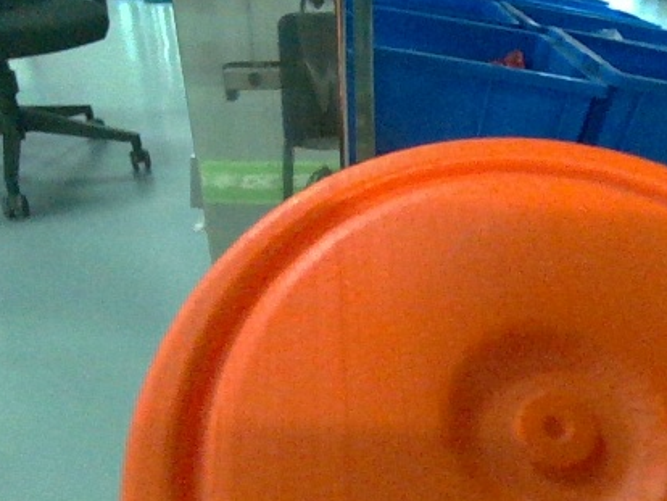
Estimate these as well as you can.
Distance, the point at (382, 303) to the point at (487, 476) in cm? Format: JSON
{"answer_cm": 2.5}
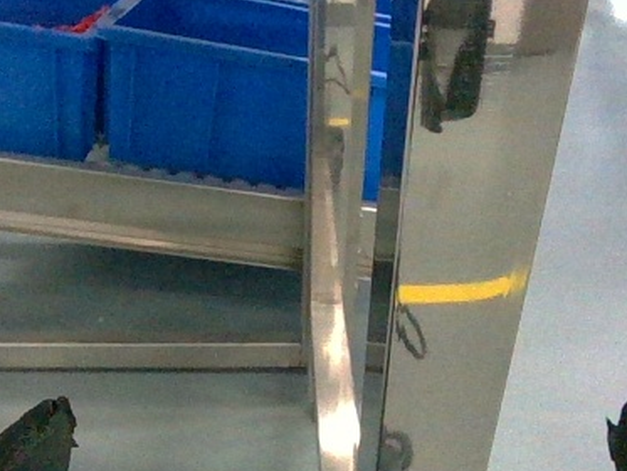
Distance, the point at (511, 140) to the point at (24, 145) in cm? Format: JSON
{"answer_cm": 79.5}
